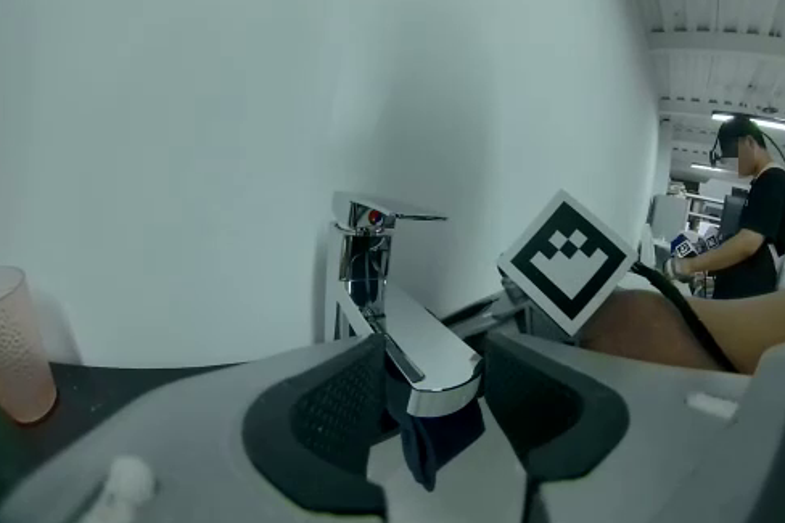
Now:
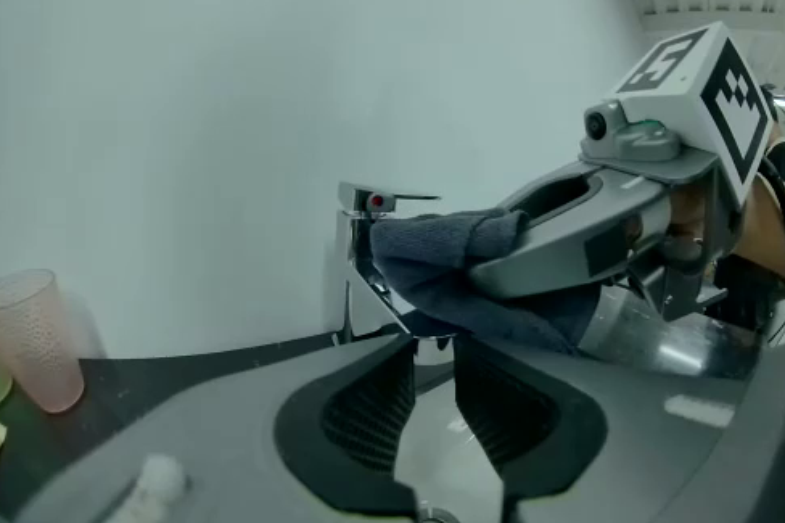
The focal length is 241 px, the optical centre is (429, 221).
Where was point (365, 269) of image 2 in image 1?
[357, 291]
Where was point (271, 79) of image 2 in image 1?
[268, 79]
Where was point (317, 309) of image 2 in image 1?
[306, 325]
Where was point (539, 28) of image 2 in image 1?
[551, 44]
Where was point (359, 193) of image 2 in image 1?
[354, 207]
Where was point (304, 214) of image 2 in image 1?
[296, 226]
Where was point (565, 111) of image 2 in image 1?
[571, 130]
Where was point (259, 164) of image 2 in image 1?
[250, 171]
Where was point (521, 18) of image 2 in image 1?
[535, 33]
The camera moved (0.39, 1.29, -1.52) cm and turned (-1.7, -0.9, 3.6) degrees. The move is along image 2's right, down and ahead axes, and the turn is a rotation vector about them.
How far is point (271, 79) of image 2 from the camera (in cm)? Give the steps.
Match in image 1: (268, 79)
Lens distortion: too large to triangulate
Estimated depth: about 18.0 cm
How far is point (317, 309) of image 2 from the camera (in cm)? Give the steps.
Match in image 1: (306, 325)
Lens distortion: too large to triangulate
Estimated depth: about 24.9 cm
